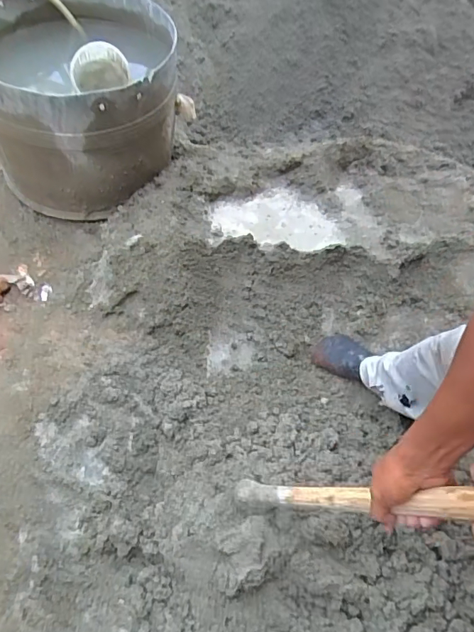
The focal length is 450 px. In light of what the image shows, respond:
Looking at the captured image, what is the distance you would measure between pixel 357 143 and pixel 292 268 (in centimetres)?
46.0

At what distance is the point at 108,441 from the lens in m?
1.05

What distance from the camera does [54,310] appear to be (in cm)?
117.4

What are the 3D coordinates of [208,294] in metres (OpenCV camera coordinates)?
(-0.078, -0.058, 1.203)

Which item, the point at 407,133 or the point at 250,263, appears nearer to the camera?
the point at 250,263

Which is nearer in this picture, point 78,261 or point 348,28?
point 78,261

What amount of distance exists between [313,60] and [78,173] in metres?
0.86

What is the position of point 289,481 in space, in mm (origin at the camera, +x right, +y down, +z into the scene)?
(104, 331, 935)

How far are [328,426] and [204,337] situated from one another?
372 millimetres

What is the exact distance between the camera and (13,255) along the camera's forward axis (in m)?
1.23

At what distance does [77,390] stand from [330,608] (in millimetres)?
691

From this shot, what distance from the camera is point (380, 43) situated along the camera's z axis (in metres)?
1.44

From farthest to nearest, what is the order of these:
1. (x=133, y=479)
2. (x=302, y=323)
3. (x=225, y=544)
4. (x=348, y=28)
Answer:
(x=348, y=28) > (x=302, y=323) > (x=133, y=479) > (x=225, y=544)

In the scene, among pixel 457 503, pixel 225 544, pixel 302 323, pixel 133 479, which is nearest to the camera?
pixel 457 503

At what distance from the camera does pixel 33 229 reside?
127.0 centimetres

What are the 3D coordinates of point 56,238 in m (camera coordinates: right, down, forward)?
(-0.522, -0.222, 1.277)

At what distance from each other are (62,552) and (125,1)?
1.36 metres

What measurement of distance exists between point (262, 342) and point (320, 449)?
0.31 m

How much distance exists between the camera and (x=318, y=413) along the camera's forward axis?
1.07 metres

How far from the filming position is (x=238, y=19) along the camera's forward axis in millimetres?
1551

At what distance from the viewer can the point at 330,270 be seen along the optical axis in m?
1.20

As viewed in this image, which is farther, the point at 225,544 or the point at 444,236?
the point at 444,236

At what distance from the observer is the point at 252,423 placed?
1.05 metres
